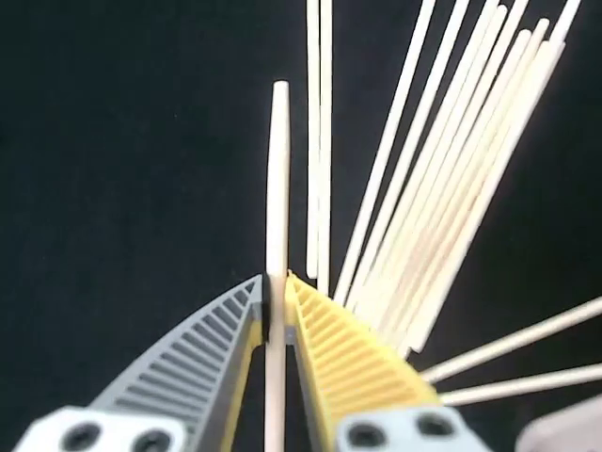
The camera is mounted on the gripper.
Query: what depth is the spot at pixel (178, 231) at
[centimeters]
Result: 22.2
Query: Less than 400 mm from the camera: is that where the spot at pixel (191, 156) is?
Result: yes
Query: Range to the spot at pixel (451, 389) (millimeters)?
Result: 222
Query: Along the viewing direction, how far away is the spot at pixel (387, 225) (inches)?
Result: 8.4
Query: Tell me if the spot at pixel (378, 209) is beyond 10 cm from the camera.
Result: yes
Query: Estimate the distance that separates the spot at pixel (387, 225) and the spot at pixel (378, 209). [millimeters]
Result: 9
